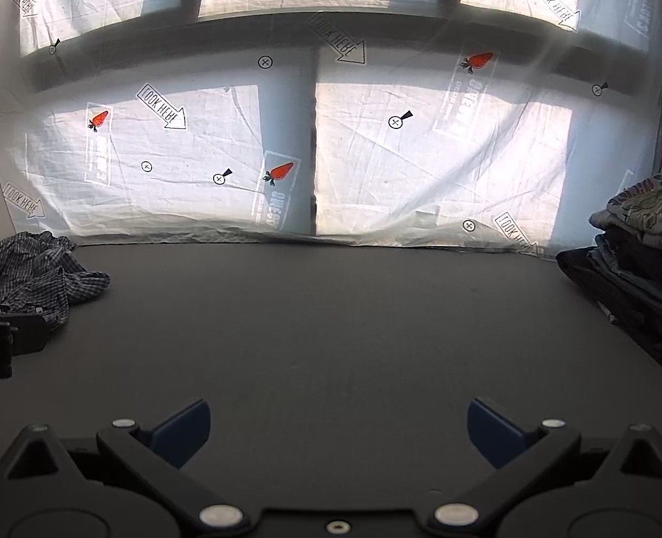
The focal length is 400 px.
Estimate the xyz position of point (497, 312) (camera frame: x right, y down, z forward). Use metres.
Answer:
(0.279, 0.070, 0.631)

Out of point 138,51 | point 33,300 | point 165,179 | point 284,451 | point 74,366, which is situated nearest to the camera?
point 284,451

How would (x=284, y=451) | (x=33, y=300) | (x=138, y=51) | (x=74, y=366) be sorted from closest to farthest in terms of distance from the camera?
(x=284, y=451) < (x=74, y=366) < (x=33, y=300) < (x=138, y=51)

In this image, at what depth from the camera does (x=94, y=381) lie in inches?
18.43

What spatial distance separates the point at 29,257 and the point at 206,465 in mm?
759

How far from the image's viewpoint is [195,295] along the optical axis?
2.279 feet

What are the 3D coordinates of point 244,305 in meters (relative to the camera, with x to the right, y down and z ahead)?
(-0.144, 0.060, 0.655)

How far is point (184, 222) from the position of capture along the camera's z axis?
0.950 metres

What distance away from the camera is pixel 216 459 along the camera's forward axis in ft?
1.192

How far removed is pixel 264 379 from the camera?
48.3 centimetres

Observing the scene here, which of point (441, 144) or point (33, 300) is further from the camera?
point (441, 144)

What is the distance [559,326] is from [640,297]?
0.172 metres

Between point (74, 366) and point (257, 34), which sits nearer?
point (74, 366)

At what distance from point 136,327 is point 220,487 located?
1.168ft

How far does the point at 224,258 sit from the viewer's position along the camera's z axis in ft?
2.784

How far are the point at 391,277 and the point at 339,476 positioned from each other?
461 millimetres

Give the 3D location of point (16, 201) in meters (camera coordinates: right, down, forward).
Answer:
(-0.855, -0.204, 0.837)

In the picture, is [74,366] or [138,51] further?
[138,51]

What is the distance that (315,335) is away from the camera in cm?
57.5

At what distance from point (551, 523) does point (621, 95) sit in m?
1.002

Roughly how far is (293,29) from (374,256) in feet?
1.666

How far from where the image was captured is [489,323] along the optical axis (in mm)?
598

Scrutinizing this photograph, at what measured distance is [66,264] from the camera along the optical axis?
2.336ft
